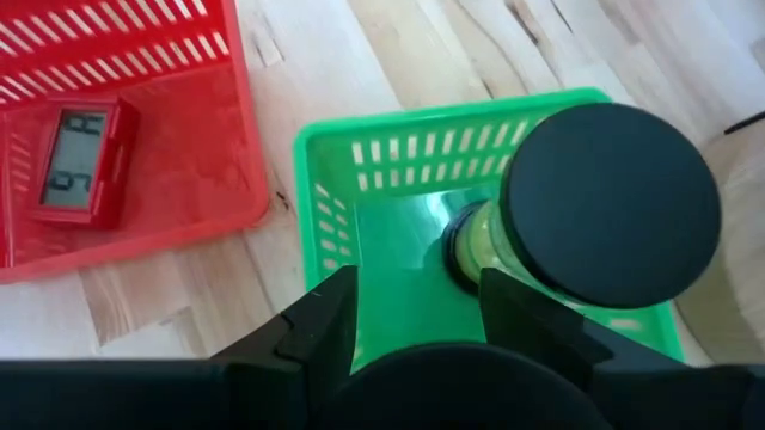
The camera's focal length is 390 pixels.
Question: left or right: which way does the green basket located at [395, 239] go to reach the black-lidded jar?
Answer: right

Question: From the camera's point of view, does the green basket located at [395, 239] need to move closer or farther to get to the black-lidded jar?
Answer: closer

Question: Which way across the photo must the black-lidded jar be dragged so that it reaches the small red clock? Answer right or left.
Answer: left

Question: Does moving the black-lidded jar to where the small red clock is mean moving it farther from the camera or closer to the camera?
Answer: farther

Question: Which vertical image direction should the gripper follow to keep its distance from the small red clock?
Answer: down

